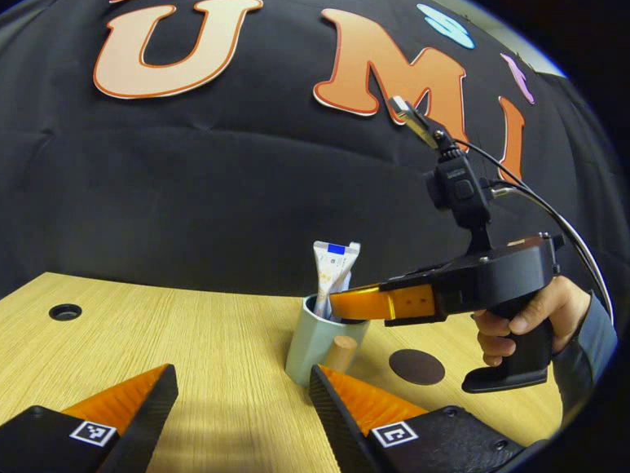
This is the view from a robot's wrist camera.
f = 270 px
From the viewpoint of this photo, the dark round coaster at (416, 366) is 33 centimetres away.
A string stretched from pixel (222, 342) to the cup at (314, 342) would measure 15 centimetres.
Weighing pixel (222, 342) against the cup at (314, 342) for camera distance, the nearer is the cup at (314, 342).
